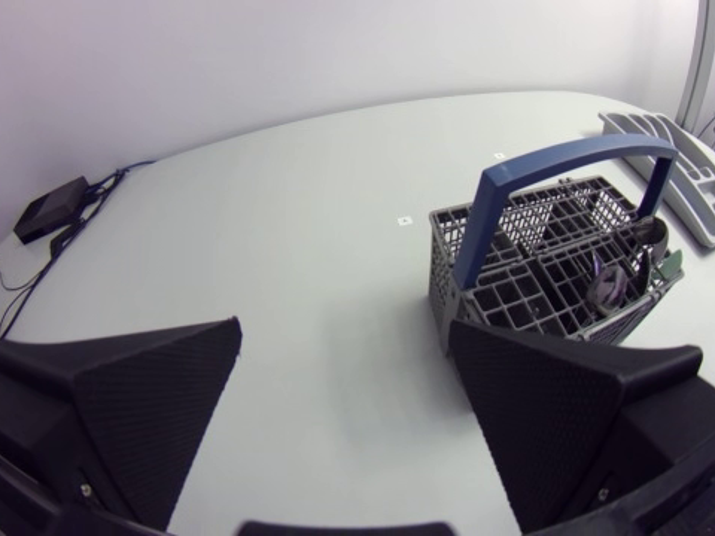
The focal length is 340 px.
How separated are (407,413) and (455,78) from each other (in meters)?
0.708

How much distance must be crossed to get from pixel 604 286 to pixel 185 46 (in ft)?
2.453

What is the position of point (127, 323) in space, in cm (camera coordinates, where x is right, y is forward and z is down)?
(-31.5, 38.4, 8.3)

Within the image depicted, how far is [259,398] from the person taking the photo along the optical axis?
1.030ft

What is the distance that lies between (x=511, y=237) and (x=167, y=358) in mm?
267

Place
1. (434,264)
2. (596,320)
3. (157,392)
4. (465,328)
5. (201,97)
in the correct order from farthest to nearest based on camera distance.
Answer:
(201,97), (434,264), (596,320), (465,328), (157,392)

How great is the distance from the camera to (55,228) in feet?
1.812

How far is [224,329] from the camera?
91 mm

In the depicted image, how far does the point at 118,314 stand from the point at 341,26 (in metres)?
0.650

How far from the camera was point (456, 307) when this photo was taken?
25.1 centimetres

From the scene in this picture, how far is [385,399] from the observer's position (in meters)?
0.303

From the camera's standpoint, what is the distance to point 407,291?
0.378m

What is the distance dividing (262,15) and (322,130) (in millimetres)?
270

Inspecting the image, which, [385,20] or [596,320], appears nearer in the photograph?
[596,320]

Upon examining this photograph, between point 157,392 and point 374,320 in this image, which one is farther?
point 374,320

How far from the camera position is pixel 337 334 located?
0.353 metres

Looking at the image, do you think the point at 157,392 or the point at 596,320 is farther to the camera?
the point at 596,320

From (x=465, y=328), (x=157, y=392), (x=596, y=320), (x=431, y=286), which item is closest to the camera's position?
(x=157, y=392)

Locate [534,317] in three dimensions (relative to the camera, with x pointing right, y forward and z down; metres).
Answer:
(0.119, 0.205, 0.035)

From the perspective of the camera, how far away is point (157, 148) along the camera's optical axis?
2.131 feet

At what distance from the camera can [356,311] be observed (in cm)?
36.9

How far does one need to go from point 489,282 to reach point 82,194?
0.838 m

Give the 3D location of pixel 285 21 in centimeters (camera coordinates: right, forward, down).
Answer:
(-13.6, 51.2, -47.1)
